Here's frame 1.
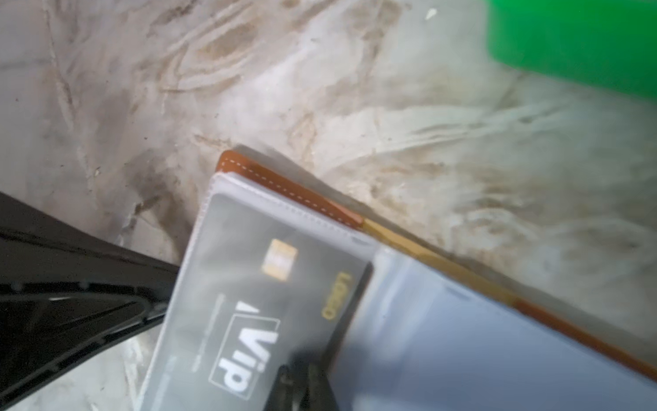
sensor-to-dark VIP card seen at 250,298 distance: 9.4 centimetres
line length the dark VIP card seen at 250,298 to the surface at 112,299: 4.6 centimetres
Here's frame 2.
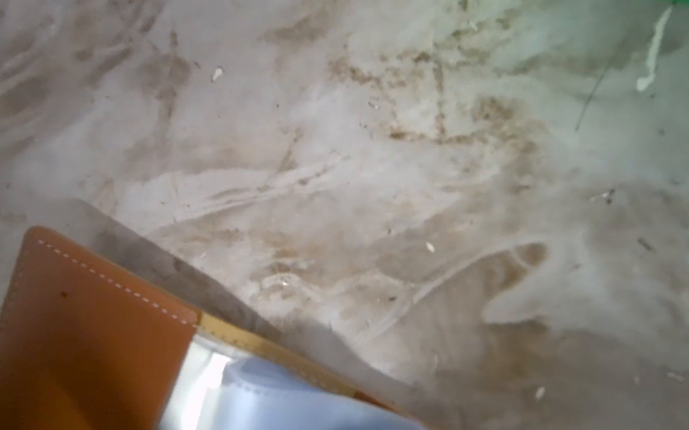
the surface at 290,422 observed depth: 9.5 centimetres
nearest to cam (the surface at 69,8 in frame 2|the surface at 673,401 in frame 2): The surface at 673,401 in frame 2
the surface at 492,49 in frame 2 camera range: 10.3 centimetres
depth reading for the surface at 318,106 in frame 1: 10.3 centimetres
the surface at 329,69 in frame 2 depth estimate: 11.6 centimetres
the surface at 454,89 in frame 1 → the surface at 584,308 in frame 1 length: 6.4 centimetres
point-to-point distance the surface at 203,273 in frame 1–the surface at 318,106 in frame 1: 6.6 centimetres
